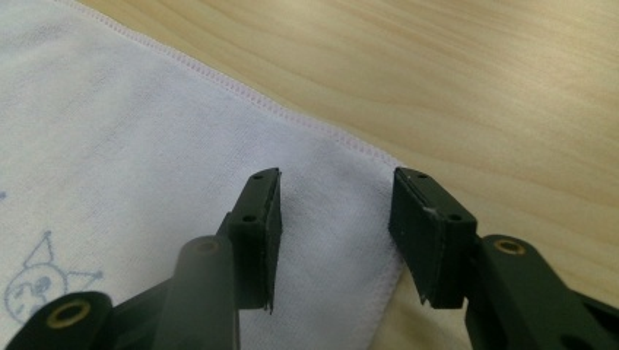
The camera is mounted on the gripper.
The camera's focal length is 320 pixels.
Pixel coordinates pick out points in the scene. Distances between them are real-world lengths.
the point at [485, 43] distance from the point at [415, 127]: 62 millimeters
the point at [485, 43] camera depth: 151 millimeters
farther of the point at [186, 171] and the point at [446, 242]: the point at [186, 171]
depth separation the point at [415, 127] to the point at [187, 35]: 26 millimeters
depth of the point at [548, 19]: 157 millimeters
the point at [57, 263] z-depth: 115 millimeters
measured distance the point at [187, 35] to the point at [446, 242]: 153 millimeters
